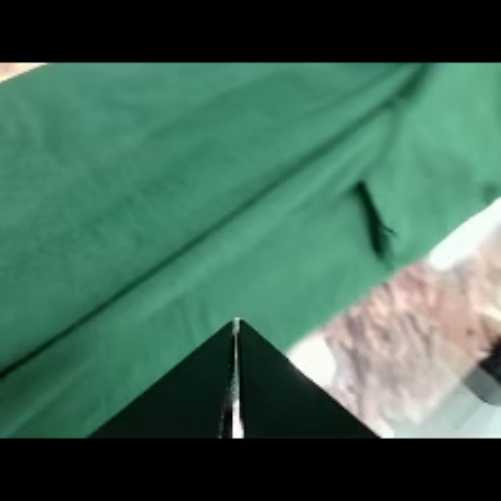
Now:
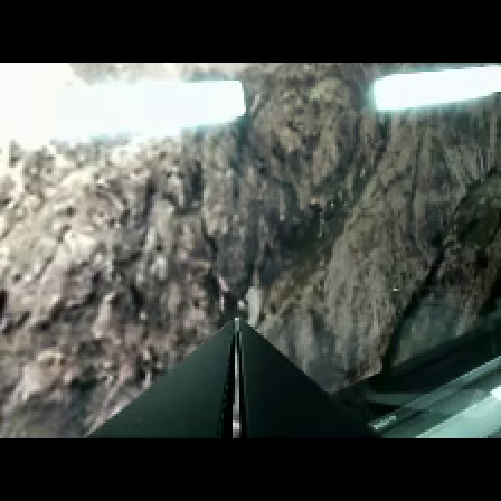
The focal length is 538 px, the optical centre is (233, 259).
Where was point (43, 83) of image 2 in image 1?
out of view
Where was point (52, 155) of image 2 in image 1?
out of view
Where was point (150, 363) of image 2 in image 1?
out of view
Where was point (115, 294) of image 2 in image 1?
out of view
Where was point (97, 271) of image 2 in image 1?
out of view
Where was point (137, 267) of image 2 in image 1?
out of view
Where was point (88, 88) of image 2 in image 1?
out of view
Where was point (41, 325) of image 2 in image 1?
out of view
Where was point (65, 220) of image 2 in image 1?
out of view
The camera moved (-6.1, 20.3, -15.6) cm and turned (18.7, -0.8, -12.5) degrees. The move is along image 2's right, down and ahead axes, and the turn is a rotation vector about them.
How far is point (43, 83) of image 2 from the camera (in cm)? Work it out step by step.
Same point in image 1: out of view, so can't triangulate
Depth ≈ 36.9 cm
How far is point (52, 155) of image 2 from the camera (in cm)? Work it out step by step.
Same point in image 1: out of view, so can't triangulate
Depth ≈ 37.3 cm
